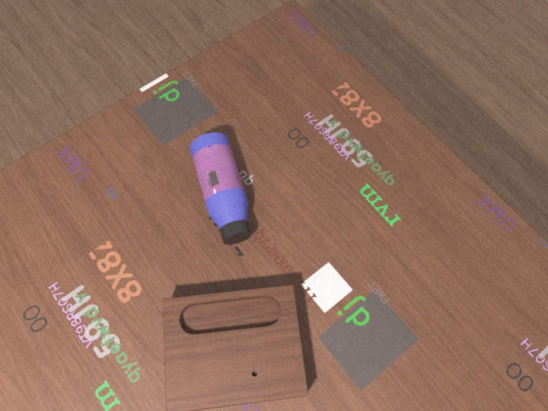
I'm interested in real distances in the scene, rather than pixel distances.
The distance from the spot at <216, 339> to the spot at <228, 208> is 12.6 cm.
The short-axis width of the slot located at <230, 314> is 2.8 cm.
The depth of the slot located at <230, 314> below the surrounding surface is 1.0 cm.
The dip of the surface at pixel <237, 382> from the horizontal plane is 0°.
